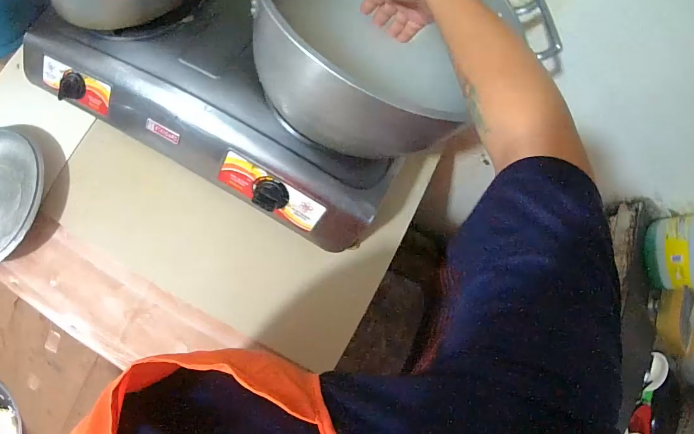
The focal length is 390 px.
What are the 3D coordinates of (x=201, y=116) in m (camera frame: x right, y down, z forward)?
(-0.206, -0.155, 0.539)

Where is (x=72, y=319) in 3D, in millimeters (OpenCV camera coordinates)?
(-444, 156, 507)

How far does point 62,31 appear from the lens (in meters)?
0.491

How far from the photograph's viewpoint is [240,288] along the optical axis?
23.48 inches

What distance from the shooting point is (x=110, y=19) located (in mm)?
451

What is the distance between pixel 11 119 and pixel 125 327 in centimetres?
46.8

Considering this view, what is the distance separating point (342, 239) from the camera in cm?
61.3

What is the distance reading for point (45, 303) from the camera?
1.640ft

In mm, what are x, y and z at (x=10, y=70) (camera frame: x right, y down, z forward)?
(-627, -330, 521)

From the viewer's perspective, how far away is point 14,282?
0.494 m

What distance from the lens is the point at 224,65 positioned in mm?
547

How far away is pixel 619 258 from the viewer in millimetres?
647

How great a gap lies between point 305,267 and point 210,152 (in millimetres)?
237

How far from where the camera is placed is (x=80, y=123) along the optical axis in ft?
1.866
